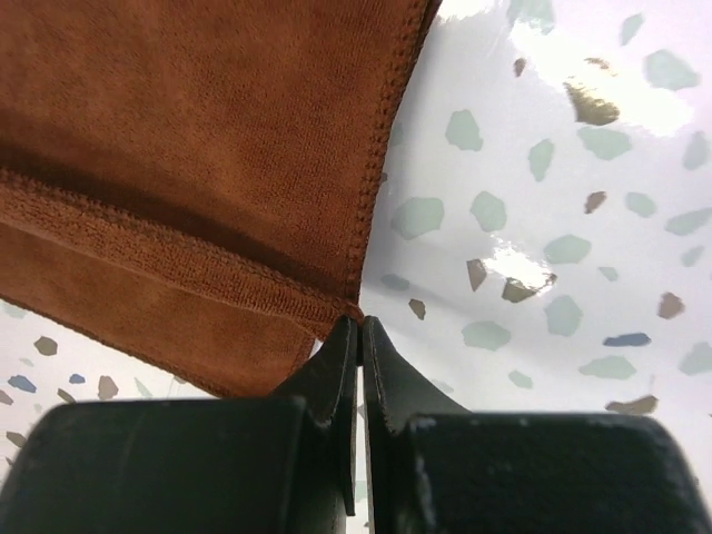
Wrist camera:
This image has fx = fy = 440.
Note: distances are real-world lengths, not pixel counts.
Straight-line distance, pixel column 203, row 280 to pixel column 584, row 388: 16.2 cm.
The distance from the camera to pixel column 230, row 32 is 14.7 cm.
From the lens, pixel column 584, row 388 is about 18.4 cm away.
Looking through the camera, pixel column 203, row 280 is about 16.5 cm away.
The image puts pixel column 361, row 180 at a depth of 15.7 cm.
